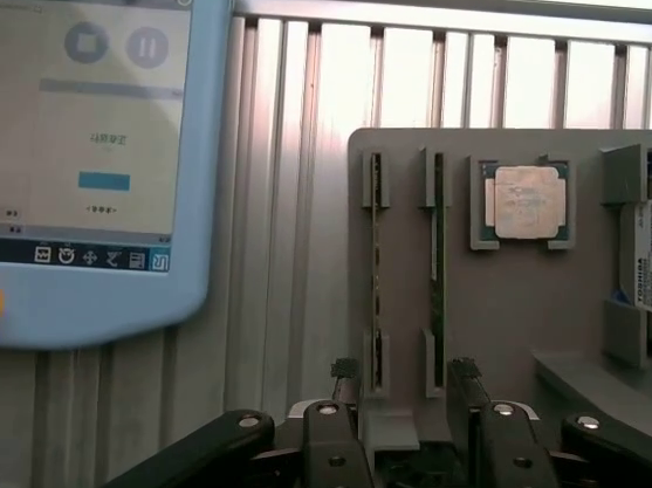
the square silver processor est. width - 4.8 centimeters
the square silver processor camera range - 27.4 centimeters
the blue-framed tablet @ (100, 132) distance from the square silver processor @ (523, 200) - 24.4 centimeters
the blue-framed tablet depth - 25.2 centimeters
